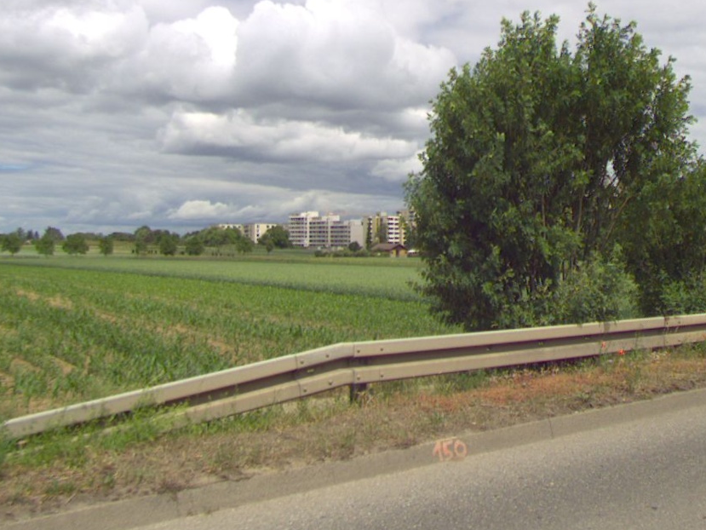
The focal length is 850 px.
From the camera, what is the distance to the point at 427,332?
6784mm

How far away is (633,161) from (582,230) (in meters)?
0.88

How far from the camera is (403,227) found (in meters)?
8.49

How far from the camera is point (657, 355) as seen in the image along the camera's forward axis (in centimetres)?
850

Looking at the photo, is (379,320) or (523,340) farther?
(379,320)

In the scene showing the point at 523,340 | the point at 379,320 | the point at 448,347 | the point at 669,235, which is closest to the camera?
the point at 448,347

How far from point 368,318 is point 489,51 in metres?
21.1

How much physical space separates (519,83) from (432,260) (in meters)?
1.91

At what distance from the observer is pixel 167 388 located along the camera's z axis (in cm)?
1541

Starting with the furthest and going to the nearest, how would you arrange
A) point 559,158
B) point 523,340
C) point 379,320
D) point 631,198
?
point 379,320, point 631,198, point 559,158, point 523,340

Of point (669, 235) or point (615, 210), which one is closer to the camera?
point (615, 210)

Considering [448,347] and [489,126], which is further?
[489,126]

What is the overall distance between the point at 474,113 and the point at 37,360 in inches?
573

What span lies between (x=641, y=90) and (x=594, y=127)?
63cm

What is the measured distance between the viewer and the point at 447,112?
8.50m

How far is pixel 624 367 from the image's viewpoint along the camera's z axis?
7.68 m

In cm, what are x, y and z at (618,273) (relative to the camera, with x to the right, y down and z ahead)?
(273, 9, 845)

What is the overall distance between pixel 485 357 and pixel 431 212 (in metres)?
1.61

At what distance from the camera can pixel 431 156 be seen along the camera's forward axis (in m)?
8.69

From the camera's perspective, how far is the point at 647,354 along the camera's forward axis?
27.6ft

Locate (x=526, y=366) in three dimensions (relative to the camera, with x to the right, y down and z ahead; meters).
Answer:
(1.71, 0.96, 8.19)

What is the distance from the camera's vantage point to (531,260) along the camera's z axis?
8.24 m

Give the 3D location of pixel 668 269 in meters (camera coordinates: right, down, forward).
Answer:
(3.84, 0.06, 9.95)
